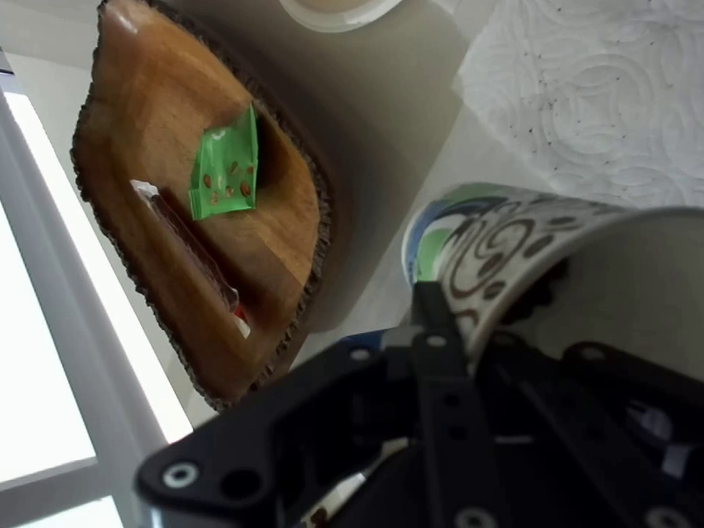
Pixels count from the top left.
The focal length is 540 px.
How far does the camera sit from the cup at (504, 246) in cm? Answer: 14.1 centimetres
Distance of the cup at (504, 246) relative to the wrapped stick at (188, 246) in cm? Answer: 43.6 centimetres
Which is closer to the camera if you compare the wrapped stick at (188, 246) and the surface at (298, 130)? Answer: the surface at (298, 130)
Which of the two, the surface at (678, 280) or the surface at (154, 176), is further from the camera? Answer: the surface at (154, 176)
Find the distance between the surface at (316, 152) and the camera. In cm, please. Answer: 36.6 centimetres
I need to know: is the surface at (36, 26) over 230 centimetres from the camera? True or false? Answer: false
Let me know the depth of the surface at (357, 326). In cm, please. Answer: 41.8 centimetres
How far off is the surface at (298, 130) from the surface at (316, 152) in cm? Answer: 2.3 centimetres
